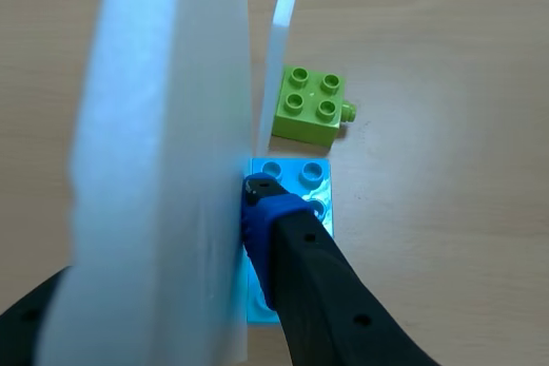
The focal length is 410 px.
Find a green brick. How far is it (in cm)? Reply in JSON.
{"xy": [312, 107], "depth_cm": 20.3}
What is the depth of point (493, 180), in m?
0.220
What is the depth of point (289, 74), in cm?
20.8
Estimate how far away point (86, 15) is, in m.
0.250
